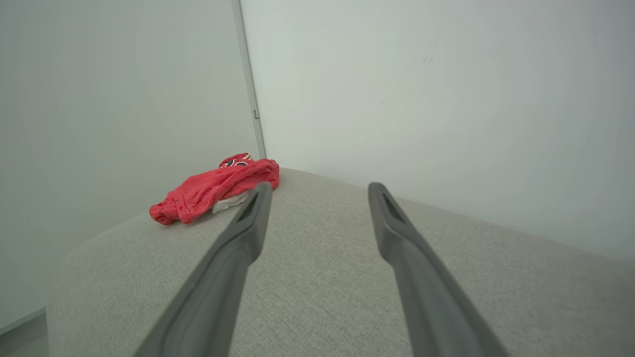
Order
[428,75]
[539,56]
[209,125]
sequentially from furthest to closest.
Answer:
[209,125], [428,75], [539,56]

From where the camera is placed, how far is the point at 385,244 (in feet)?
0.272

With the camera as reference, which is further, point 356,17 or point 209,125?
point 209,125

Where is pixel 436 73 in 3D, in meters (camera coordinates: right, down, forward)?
(0.263, -0.224, 0.519)

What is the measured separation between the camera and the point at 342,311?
0.244 metres

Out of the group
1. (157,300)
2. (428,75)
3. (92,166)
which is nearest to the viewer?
(157,300)

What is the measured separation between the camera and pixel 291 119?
0.876 meters

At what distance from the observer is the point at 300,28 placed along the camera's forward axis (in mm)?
723

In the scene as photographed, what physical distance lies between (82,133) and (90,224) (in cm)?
25.6

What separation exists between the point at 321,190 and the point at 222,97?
1.927 ft

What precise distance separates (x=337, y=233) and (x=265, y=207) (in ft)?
0.915

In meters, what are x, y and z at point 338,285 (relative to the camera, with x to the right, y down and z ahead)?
(0.026, 0.125, 0.273)

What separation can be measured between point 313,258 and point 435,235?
18.3 cm

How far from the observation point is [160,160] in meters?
0.765

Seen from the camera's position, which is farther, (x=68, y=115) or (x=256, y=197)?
(x=68, y=115)

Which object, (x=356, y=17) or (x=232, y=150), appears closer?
(x=356, y=17)

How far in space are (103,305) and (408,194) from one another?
64.0 cm

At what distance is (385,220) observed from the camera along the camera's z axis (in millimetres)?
84

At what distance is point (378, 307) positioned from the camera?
24.5cm

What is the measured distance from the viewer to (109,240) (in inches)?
16.30

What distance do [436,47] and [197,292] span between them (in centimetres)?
61.0

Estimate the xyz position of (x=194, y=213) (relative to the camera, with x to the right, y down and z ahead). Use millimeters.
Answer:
(-208, 65, 411)

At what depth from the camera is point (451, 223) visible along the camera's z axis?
0.382 m
